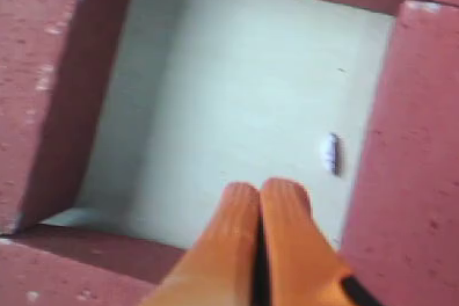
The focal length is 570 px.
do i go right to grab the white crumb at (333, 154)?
yes
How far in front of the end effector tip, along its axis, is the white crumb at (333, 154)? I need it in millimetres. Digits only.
114
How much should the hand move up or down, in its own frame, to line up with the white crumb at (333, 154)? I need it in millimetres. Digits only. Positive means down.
47
